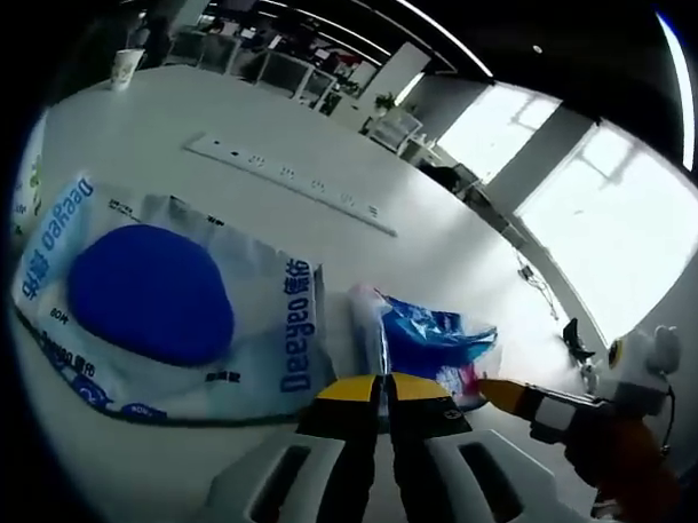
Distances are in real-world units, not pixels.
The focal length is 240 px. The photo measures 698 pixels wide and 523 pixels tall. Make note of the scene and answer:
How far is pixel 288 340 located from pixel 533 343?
467mm

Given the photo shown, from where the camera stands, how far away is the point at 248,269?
14.1 cm

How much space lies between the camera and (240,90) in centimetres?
46.3

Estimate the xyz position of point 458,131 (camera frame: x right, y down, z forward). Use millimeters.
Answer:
(1760, -2224, 3342)

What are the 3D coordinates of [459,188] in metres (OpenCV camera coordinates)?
(1.155, -0.795, 2.309)

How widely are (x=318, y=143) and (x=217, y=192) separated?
0.290 m

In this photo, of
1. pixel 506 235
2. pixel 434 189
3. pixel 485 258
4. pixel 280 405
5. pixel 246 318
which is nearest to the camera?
pixel 280 405

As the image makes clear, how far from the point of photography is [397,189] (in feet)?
1.553

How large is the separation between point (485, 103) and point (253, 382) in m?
4.536

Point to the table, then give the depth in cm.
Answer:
(261, 116), 38.2 cm

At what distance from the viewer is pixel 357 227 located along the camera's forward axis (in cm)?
27.2

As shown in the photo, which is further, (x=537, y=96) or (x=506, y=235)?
(x=537, y=96)

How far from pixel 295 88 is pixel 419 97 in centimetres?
445.8

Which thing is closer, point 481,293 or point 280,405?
point 280,405

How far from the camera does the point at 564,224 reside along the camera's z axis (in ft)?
5.201

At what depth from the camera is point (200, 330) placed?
0.098 m

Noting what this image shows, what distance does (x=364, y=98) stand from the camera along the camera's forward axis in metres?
4.431

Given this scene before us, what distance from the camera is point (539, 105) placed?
79.78 inches
